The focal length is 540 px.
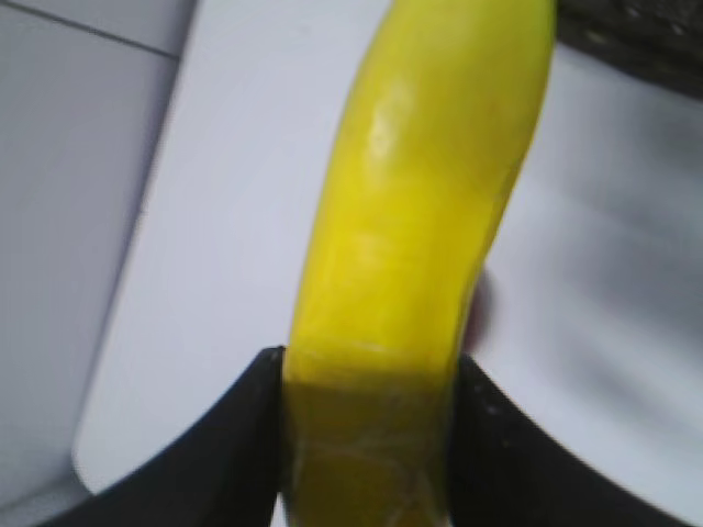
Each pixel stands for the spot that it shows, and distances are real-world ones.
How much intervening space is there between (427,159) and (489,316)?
27.8 cm

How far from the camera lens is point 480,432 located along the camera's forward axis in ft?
0.28

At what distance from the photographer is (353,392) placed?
8.7cm

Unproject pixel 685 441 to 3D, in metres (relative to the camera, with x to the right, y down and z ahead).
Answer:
(0.175, 0.103, 0.288)

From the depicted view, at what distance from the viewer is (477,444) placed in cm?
8.7

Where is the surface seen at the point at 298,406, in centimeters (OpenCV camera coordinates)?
(-1.0, 2.7, 9.2)

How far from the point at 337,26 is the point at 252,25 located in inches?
3.52

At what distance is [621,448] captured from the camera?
30.4cm

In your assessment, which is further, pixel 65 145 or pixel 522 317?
pixel 65 145

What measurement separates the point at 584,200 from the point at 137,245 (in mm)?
406

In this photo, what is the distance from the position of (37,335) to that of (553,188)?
469 mm

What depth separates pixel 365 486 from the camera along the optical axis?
90 mm

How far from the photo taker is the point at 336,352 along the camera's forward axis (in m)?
0.09

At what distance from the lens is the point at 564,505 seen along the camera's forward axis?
0.213ft

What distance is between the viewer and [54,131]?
43.7 cm

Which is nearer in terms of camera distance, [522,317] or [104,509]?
[104,509]

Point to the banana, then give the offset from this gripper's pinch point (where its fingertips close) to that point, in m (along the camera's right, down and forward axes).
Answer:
(428, 187), offset (0.009, -0.042, -0.036)

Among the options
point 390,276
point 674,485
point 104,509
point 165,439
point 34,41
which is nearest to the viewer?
point 104,509
